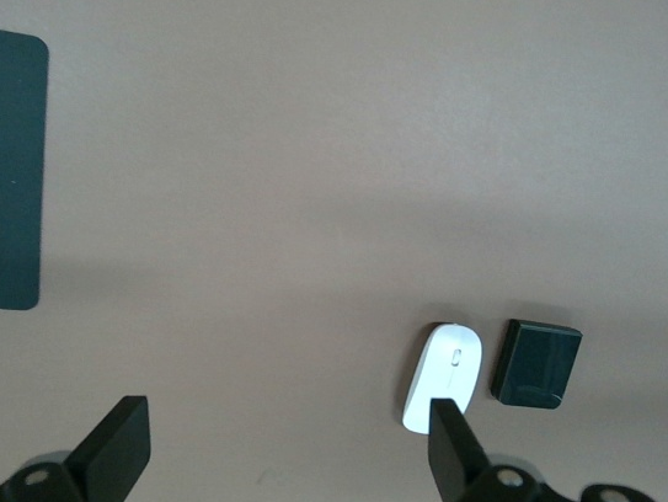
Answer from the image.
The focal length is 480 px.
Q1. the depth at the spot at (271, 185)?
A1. Around 0.390 meters.

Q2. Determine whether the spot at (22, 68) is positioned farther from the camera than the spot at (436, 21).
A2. No.

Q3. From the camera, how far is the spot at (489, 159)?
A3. I'd estimate 0.424 meters.

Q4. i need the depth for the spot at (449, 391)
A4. 0.439 meters, roughly.

